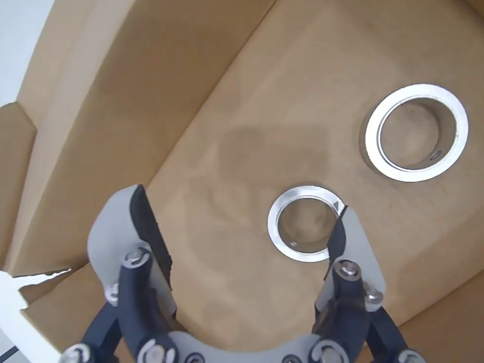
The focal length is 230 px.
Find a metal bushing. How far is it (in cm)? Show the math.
Location: (446, 108)
Edge pixels: (378, 171), (454, 95)
Span in pixels = √((454 − 378)² + (171 − 95)²) = 107 px
Physical span ≈ 5.0 cm
Distance from the camera = focal length × physical span ÷ span in pixels = 230 × 5.0 ÷ 107 = 10.7 cm
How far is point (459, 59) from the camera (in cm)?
10.9
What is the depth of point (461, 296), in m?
0.133
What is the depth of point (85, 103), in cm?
10.3
